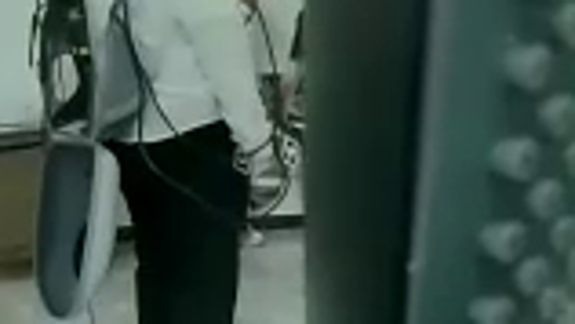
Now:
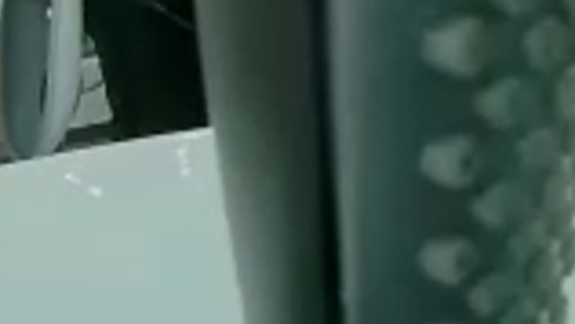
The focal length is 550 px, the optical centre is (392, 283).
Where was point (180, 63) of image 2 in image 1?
[204, 239]
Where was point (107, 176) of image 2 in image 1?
out of view
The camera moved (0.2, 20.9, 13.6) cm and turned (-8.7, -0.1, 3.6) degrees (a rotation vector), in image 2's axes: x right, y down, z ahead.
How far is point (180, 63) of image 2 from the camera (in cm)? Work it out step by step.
In image 1: (204, 239)
Lens distortion: too large to triangulate
Depth by eye ≈ 110.6 cm
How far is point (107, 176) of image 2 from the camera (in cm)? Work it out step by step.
In image 1: out of view, so can't triangulate
Depth by eye ≈ 61.0 cm
